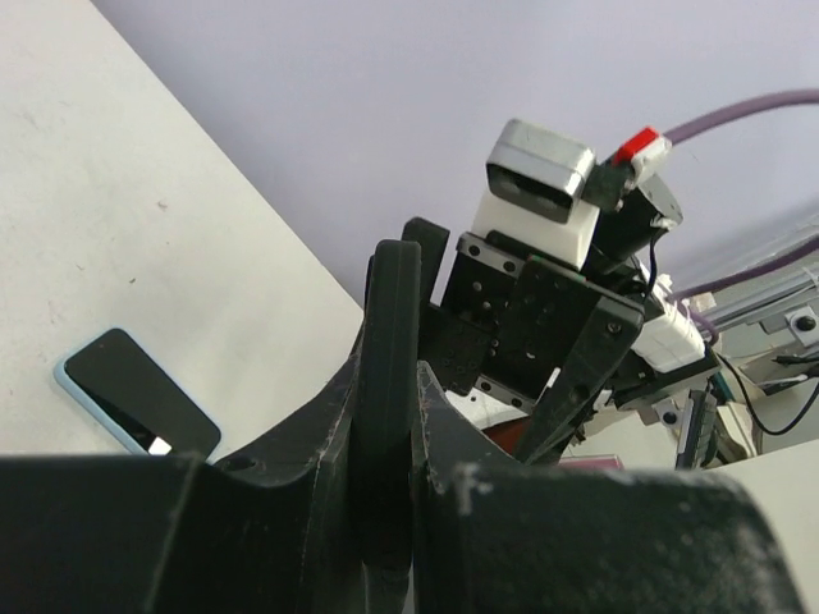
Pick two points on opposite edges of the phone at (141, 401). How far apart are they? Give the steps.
Actual size ≈ 7.0 cm
Edges: (112, 431), (167, 376)
Size in the image = √((167 − 112)² + (431 − 376)²) = 78 px
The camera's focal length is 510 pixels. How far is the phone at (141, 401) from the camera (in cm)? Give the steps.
Depth = focal length × actual size ÷ size in the image = 510 × 7.0 ÷ 78 = 45.8 cm
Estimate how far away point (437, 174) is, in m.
0.76
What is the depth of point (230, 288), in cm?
61.6
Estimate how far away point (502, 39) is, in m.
0.66
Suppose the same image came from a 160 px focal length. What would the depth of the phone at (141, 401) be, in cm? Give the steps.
Depth = focal length × actual size ÷ size in the image = 160 × 7.0 ÷ 78 = 14.4 cm
